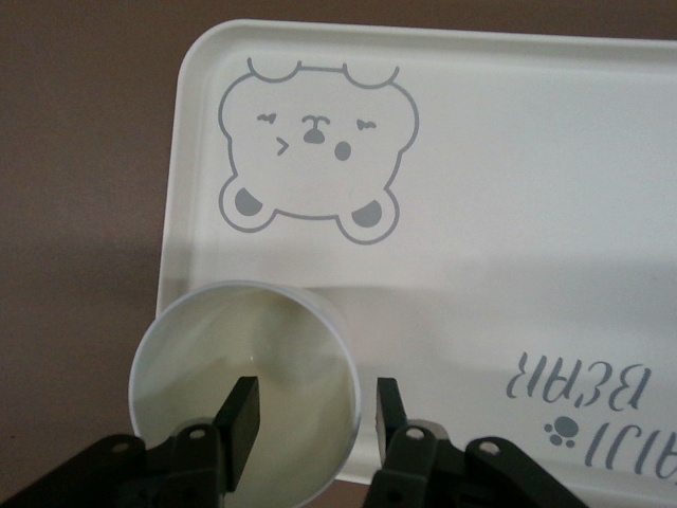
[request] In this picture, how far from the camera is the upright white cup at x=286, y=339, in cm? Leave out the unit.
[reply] 21.2
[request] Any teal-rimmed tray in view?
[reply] No.
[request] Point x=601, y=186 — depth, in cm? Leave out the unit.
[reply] 19.7
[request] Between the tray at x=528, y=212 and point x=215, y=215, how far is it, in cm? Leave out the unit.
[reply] 16.0
